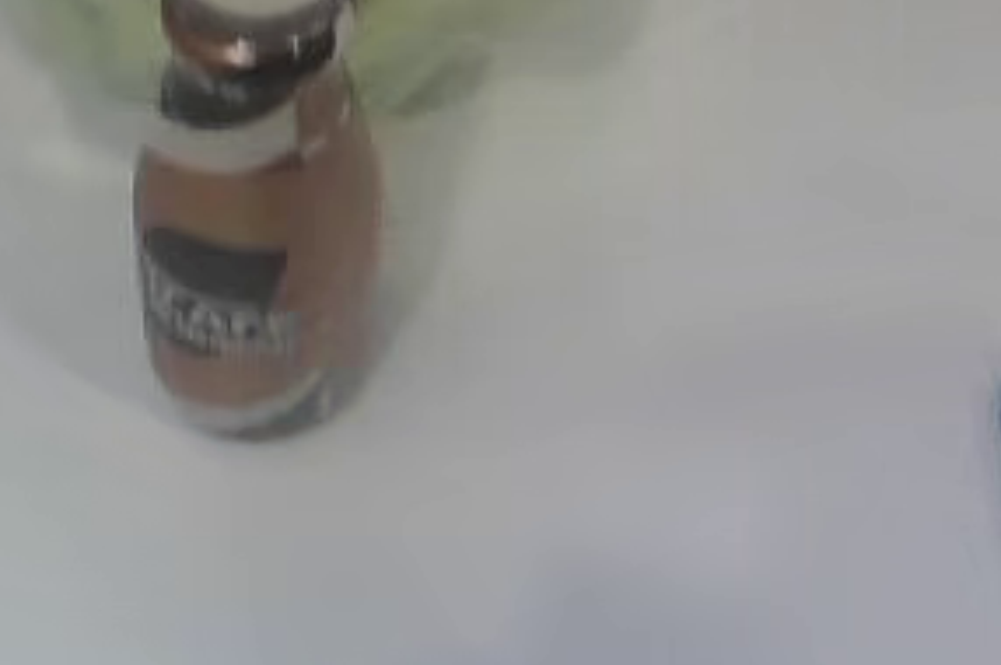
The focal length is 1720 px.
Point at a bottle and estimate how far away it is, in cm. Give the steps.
Pixel: (260, 169)
Edges: (152, 133), (365, 133)
Size in the image = 365 - 152 = 213 px
Physical size ≈ 4.5 cm
Distance from the camera = focal length × physical size / size in the image = 1720 × 4.5 / 213 = 36.3 cm
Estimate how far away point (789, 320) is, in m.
0.466
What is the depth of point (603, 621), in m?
0.427
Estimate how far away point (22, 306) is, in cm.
46.5
